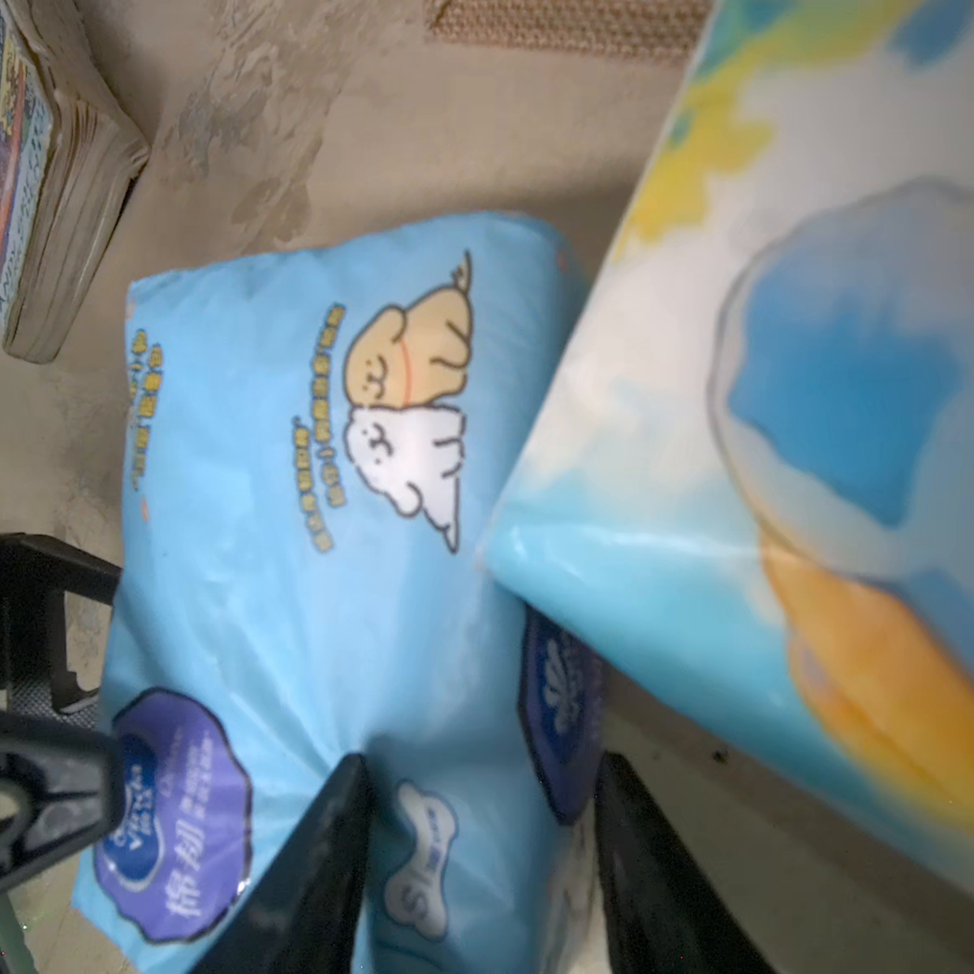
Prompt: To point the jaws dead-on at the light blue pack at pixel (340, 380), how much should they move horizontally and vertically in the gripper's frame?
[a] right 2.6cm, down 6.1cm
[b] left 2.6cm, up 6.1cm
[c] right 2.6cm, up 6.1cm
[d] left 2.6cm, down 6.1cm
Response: [b] left 2.6cm, up 6.1cm

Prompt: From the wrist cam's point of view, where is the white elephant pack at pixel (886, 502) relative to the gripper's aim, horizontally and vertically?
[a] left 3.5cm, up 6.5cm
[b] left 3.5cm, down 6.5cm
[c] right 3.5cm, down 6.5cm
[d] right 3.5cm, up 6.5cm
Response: [d] right 3.5cm, up 6.5cm

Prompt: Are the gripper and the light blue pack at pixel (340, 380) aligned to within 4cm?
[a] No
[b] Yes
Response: [a] No

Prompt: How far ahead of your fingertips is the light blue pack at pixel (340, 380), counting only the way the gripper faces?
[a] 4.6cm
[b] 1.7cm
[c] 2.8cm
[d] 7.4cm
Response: [c] 2.8cm

